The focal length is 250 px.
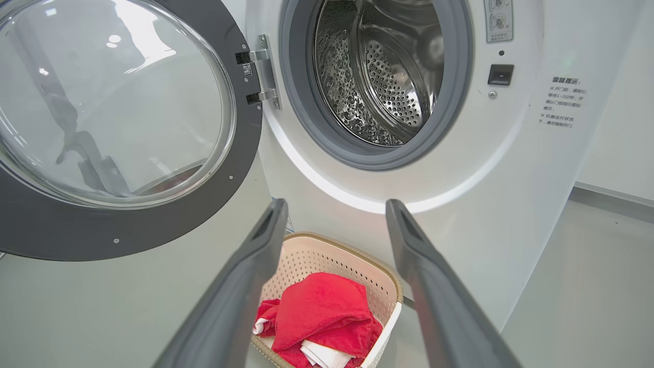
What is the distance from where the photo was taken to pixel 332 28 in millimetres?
588

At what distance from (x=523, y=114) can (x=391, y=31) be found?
505 mm

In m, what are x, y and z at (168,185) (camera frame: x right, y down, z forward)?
(-0.251, -0.026, 0.402)

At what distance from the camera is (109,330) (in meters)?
0.557

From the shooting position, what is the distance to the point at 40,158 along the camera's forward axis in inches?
11.37

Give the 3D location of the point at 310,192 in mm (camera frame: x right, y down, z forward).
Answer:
(-32, -19, 534)

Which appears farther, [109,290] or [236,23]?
[109,290]

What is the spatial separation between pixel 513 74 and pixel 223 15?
41.3cm

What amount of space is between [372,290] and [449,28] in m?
0.407

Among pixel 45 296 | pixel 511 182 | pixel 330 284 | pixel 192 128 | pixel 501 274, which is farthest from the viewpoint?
pixel 45 296

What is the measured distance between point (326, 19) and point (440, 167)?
0.363m

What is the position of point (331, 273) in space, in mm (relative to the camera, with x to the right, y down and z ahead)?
(12, 140, 491)

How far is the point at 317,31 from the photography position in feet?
1.491

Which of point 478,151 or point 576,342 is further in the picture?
point 576,342

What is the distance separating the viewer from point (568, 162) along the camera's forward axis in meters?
0.242

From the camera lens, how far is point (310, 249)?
21.29 inches

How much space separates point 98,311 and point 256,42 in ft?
2.369

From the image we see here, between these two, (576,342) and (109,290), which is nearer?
(576,342)

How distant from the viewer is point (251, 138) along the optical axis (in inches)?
18.99

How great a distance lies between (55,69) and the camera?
0.894 feet

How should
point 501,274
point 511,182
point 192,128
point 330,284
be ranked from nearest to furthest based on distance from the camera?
point 511,182 < point 501,274 < point 192,128 < point 330,284

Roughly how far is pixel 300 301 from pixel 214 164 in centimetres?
28.5

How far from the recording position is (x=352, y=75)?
2.244 feet
